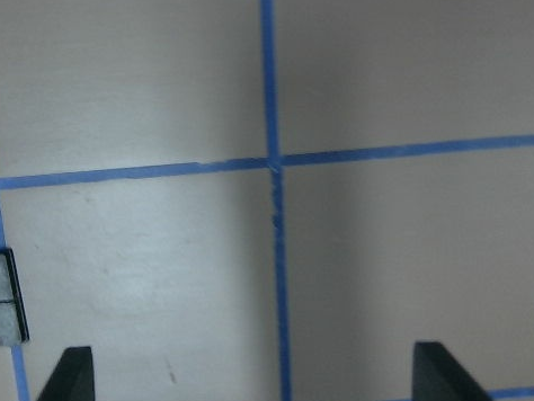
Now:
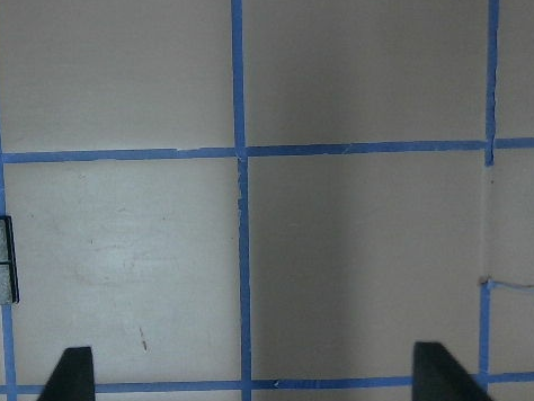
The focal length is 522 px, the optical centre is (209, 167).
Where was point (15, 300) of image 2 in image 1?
[24, 339]
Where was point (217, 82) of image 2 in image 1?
[244, 82]
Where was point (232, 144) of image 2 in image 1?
[264, 154]
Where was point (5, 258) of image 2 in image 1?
[9, 296]
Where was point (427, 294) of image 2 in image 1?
[487, 308]
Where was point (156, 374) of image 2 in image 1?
out of view
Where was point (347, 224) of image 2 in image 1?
[398, 237]
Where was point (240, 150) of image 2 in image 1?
[273, 160]
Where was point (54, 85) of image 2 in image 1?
[50, 95]
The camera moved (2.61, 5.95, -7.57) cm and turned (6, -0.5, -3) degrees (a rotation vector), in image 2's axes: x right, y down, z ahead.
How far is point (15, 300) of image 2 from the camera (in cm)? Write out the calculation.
Same point in image 1: (24, 339)
Lens distortion: small
Corrected for the turn = (24, 339) rotated by (-6, 0.5, 3) degrees = (11, 391)
Parallax in y = 391 - 300 = 91 px
Pixels from centre = 391 - 167 = 224 px
Depth = (focal length · move down - pixels from centre · move ahead) / parallax = (522 · 5.95 - 224 · (-7.57)) / 91 = (3105.9 - (-1695.68)) / 91 = 4801.58 / 91 = 52.8 cm
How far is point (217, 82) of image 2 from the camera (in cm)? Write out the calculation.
Same point in image 1: (244, 82)
Lens distortion: small
Corrected for the turn = (244, 82) rotated by (-6, 0.5, 3) degrees = (251, 139)
Parallax in y = 139 - 82 = 57 px
Pixels from centre = 139 - 167 = -28 px
Depth = (focal length · move down - pixels from centre · move ahead) / parallax = (522 · 5.95 - (-28) · (-7.57)) / 57 = (3105.9 - 211.96) / 57 = 2893.94 / 57 = 50.8 cm
